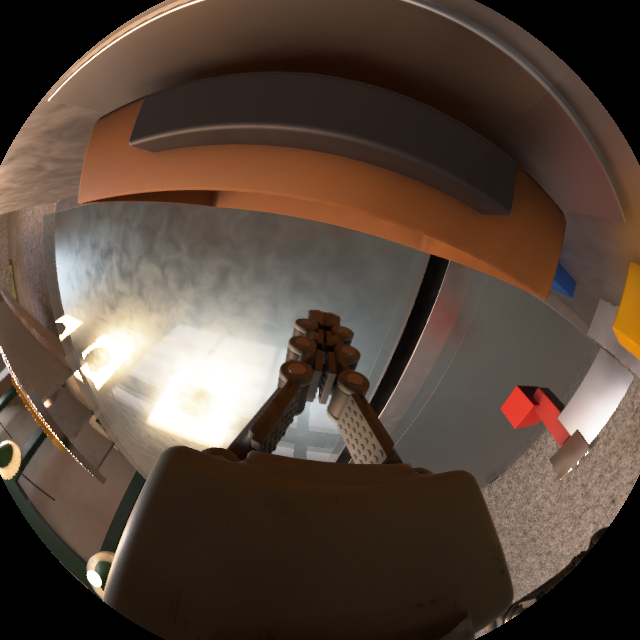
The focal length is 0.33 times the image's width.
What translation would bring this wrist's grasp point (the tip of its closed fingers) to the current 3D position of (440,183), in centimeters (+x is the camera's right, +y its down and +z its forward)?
(3.2, -4.8, -10.6)

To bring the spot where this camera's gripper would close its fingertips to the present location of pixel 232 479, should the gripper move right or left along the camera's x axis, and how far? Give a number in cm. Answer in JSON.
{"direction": "left", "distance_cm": 1.8}

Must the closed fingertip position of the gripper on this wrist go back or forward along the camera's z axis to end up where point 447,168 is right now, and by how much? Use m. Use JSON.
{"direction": "back", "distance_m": 0.113}

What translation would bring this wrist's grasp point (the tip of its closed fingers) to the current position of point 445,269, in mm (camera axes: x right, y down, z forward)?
(269, -119, 248)

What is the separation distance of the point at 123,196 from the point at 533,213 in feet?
0.728

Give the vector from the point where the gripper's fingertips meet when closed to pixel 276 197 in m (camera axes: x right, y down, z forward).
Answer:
(-0.048, -0.144, 0.055)

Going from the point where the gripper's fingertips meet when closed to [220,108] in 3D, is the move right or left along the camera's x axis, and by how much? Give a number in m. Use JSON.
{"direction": "left", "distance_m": 0.026}

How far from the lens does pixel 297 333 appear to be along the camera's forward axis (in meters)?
0.130

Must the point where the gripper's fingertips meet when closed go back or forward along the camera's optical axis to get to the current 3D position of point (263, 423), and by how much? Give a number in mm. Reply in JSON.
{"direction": "back", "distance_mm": 88}

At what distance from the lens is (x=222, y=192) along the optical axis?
200 millimetres

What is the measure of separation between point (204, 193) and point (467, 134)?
0.776 ft

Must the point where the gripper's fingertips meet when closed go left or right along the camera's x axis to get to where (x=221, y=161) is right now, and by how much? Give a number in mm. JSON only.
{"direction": "left", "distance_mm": 31}

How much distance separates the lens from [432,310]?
0.431 m

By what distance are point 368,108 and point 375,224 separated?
199 mm

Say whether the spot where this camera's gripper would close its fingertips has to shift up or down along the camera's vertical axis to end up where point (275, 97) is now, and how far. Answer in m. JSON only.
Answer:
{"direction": "up", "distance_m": 0.063}

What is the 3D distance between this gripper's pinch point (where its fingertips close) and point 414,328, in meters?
0.419

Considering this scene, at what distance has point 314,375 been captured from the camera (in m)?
0.096

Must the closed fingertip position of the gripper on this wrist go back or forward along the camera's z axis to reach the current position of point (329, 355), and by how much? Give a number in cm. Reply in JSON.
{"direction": "back", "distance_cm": 4.2}

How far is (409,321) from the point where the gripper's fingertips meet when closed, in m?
0.448

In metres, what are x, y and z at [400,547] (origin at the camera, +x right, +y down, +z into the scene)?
(0.015, 0.042, 0.021)
